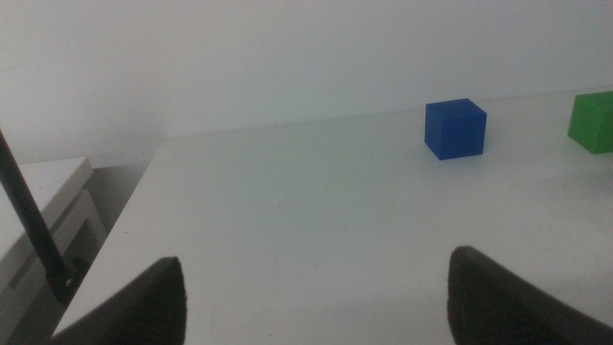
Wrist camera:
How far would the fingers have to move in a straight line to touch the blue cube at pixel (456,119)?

405 millimeters

